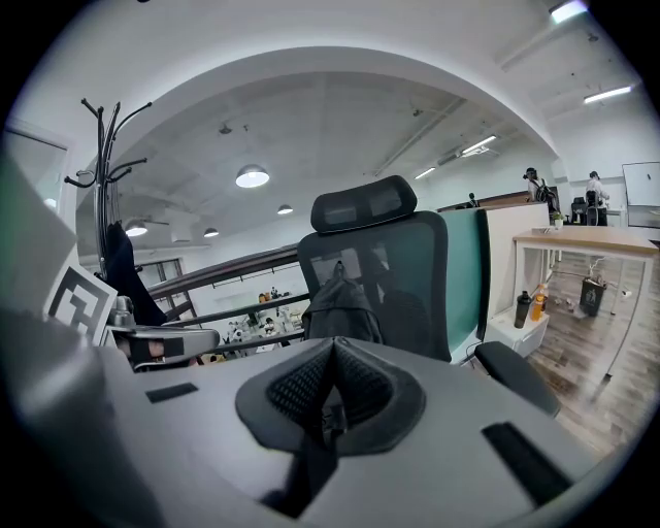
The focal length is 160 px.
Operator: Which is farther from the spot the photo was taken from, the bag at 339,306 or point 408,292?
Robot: point 408,292
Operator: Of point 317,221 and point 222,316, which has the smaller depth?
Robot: point 317,221
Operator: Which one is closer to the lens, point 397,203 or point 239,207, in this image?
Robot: point 397,203
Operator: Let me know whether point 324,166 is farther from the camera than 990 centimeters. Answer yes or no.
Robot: no
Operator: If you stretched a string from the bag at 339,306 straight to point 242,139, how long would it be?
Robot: 379.0 centimeters
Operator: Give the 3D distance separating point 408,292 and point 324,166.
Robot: 481.3 centimeters
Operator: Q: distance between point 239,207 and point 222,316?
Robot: 515.3 centimeters
